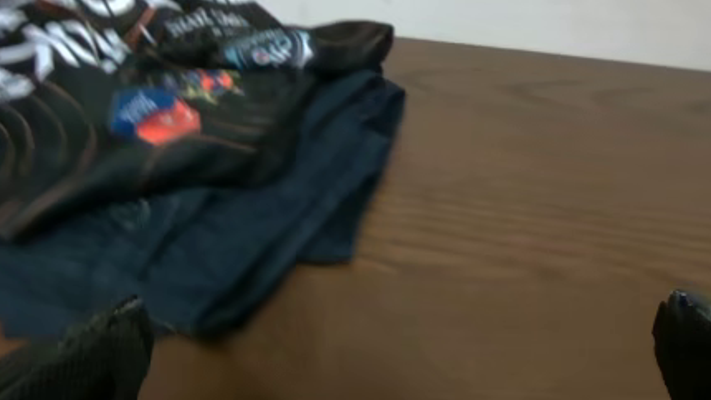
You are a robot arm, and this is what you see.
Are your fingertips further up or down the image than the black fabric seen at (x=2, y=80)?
Down.
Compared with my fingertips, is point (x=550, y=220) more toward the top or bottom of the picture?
Top.
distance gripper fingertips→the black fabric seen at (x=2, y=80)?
9 in.
